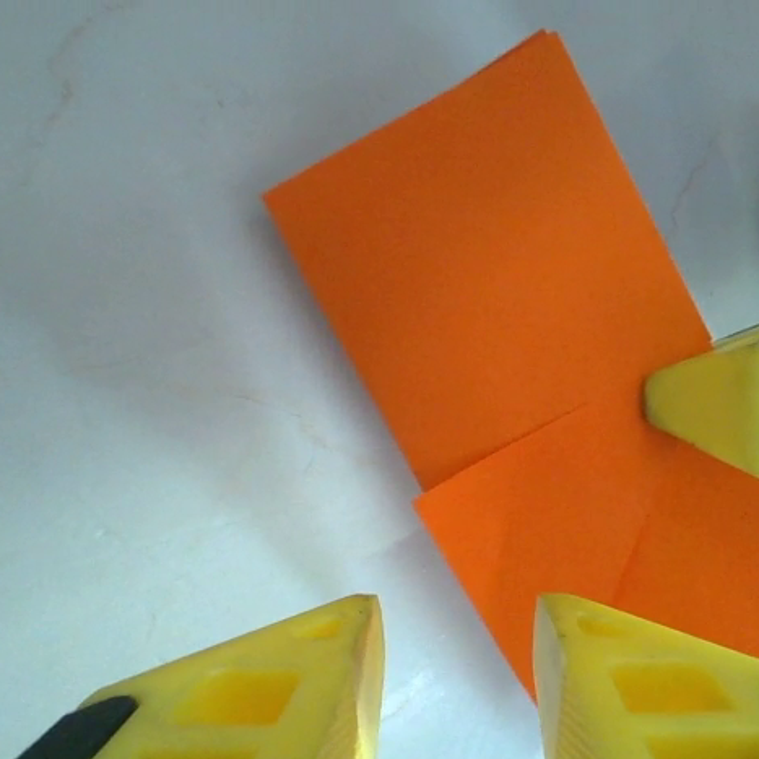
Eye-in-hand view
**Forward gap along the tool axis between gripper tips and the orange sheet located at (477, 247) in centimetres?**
It's 11.5 cm.

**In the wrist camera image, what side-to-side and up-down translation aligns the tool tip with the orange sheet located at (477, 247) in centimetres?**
You'd go 0.6 cm right and 2.9 cm up.

